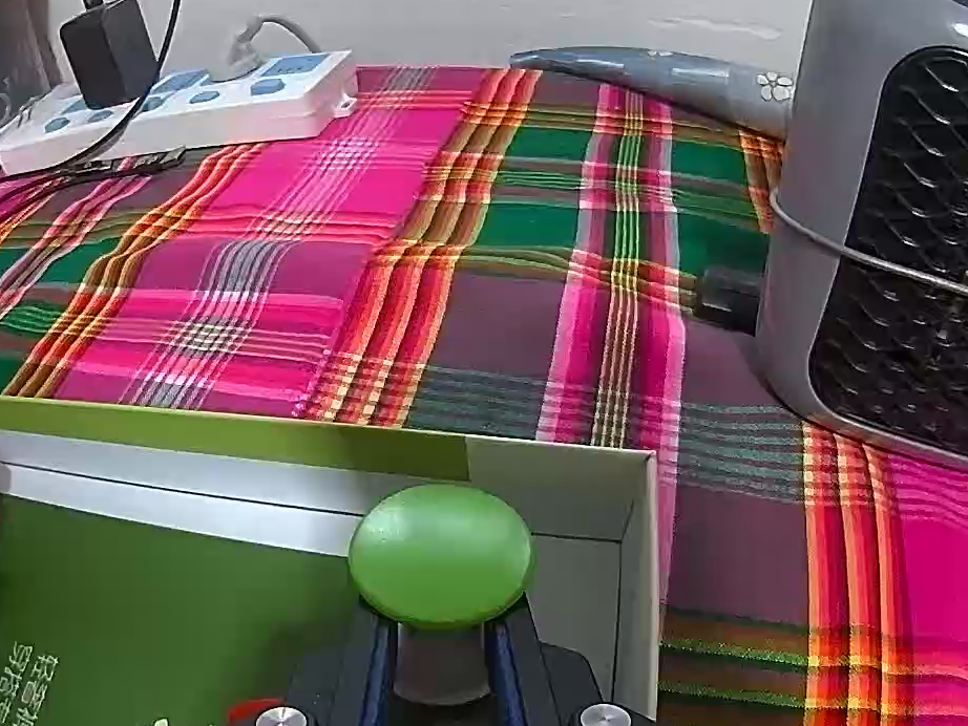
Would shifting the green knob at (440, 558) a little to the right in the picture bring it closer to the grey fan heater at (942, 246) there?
yes
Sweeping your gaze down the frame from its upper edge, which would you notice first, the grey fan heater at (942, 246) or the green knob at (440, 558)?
the grey fan heater
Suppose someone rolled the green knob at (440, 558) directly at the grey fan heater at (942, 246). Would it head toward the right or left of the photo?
right
